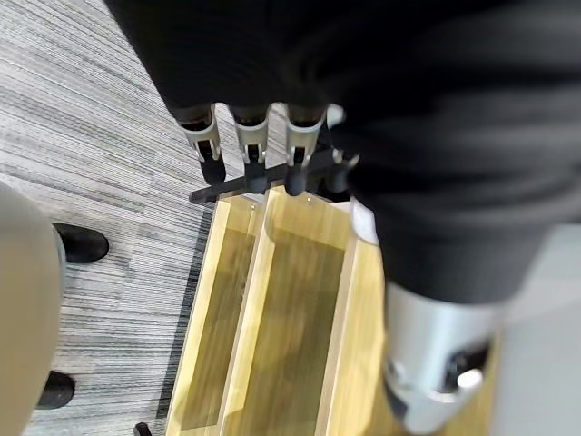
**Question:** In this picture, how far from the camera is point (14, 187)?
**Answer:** Approximately 45.7 centimetres.

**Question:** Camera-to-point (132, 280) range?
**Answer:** Approximately 56.3 centimetres.

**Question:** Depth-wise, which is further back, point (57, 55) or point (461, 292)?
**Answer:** Point (57, 55).

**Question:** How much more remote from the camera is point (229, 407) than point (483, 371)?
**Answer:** Approximately 30.2 centimetres.

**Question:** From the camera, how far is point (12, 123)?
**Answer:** Approximately 45.3 centimetres.

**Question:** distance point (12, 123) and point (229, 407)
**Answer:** Approximately 56.6 centimetres.

